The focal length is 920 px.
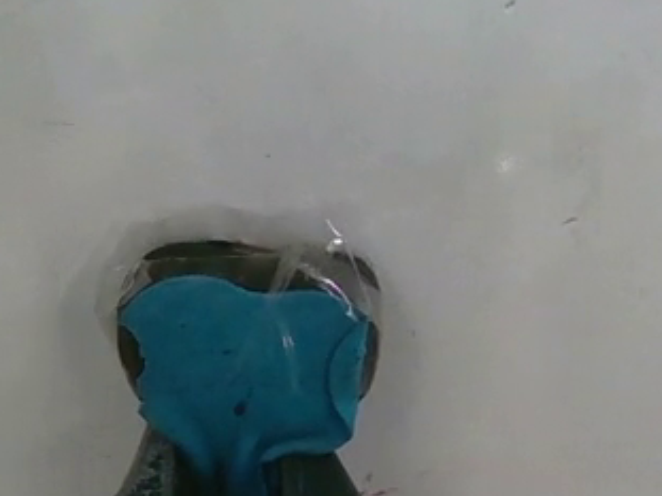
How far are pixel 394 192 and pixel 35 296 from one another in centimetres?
5.4

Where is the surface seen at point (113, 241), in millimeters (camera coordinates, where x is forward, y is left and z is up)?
(129, 31, 1)

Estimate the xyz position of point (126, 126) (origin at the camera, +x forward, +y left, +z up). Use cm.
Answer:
(12.0, 2.7, 1.6)

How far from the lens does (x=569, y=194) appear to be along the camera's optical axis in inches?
5.43

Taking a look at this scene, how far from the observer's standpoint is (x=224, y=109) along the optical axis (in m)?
0.121

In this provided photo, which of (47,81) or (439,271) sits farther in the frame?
(439,271)

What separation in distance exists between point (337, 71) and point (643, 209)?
0.053 m

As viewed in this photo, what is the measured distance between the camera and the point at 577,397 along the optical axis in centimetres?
15.7

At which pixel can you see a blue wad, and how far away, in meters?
(250, 352), 0.118 meters

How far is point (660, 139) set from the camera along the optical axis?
0.136 meters

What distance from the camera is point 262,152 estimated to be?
12.5 centimetres

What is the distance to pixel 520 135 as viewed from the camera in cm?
13.1

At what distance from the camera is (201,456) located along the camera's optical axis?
4.68 inches

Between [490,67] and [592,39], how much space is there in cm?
1.4

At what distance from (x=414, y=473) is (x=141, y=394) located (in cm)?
5.7

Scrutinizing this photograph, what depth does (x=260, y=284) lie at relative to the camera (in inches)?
4.89
